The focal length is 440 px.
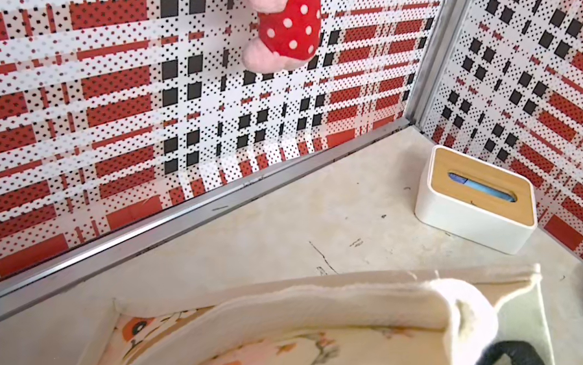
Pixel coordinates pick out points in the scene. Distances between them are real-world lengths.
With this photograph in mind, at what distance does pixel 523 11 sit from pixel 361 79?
0.947 feet

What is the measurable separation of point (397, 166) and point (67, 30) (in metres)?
0.500

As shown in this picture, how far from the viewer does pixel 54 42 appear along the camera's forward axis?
1.415 ft

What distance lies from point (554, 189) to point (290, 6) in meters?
0.587

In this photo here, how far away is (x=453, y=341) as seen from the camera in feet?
0.307

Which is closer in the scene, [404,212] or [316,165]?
[404,212]

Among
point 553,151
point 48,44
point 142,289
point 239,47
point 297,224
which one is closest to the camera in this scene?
point 48,44

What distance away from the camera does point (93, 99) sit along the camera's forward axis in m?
0.485

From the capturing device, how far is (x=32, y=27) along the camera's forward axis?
413 mm

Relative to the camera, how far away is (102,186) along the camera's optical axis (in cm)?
56.1

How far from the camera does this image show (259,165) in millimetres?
713

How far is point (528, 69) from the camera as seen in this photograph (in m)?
0.710

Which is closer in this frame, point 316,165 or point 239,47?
point 239,47

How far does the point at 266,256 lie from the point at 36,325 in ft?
0.795

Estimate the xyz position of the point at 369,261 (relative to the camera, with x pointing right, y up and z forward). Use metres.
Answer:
(0.112, -0.103, 0.588)

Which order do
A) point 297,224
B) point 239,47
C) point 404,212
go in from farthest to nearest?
1. point 404,212
2. point 297,224
3. point 239,47

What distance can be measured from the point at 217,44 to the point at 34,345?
0.347 meters

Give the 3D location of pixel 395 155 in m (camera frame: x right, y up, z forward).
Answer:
(0.192, 0.044, 0.770)

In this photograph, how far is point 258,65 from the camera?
46.3 centimetres

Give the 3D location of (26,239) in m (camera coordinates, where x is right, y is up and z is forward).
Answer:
(-0.279, -0.062, 0.534)

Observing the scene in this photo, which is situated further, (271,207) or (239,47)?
(271,207)

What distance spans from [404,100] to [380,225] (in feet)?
1.097

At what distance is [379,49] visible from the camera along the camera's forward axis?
74.1 cm
